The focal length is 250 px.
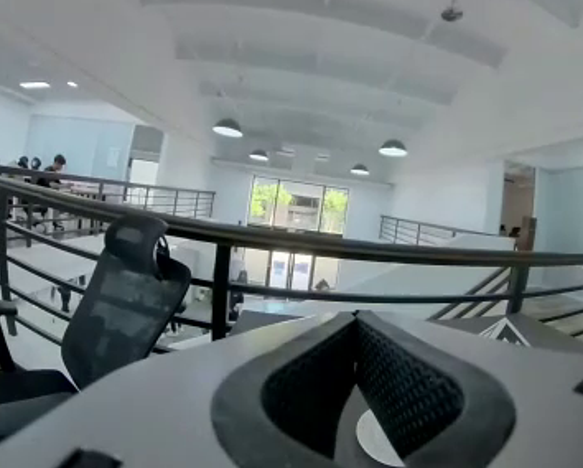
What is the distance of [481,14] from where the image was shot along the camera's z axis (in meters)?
1.723

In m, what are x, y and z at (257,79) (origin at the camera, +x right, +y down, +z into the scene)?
(-0.888, -3.331, 4.964)

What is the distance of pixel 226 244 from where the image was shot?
0.958 metres

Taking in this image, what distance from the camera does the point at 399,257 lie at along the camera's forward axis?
915mm

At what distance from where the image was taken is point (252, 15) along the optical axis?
3.035m

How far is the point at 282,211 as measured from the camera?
24.814 ft

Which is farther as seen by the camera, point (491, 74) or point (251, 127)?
point (251, 127)

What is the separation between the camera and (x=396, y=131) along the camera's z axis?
5912 millimetres

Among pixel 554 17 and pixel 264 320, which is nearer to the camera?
pixel 264 320

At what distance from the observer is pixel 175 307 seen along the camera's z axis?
727mm

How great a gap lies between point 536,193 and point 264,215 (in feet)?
22.706

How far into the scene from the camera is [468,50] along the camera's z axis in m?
2.395

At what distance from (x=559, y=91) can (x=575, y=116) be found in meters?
0.437

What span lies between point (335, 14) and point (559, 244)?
221.61 inches

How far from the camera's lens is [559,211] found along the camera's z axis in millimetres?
3014

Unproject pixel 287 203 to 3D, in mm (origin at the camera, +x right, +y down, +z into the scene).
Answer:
(-136, -898, 7507)

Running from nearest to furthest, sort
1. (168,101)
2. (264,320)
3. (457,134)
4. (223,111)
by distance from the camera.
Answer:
(264,320)
(457,134)
(168,101)
(223,111)

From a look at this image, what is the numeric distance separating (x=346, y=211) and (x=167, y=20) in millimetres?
6418

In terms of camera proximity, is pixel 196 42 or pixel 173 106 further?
pixel 173 106

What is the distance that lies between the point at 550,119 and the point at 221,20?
508.8cm

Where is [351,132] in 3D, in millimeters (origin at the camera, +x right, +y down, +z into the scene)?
(1647, -2897, 6596)

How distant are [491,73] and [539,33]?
1.159m

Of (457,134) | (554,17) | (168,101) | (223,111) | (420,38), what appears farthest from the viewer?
(223,111)
